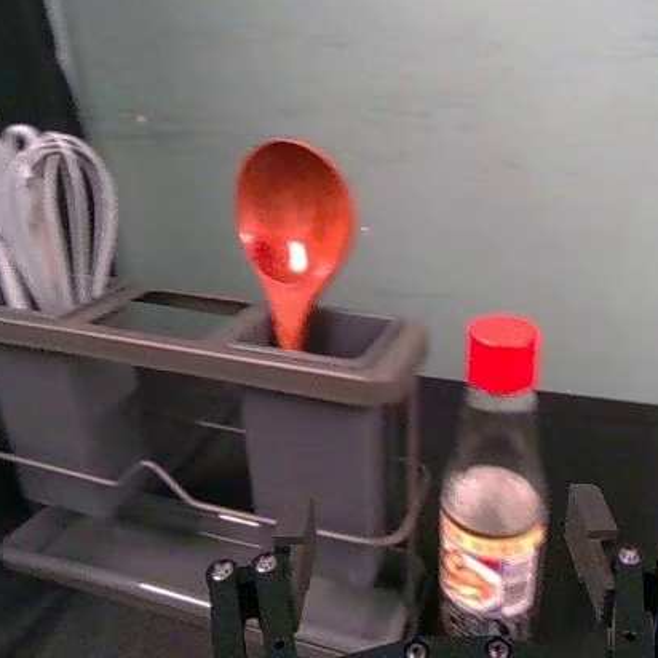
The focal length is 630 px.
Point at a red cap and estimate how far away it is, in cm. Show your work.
Pixel: (503, 342)
Edges: (503, 315), (503, 393)
Span in the image = 393 - 315 = 78 px
Physical span ≈ 3.3 cm
Depth = focal length × physical span / span in the image = 630 × 3.3 / 78 = 26.7 cm
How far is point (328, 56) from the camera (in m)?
0.78
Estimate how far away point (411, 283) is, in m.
0.86
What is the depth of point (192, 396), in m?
0.53
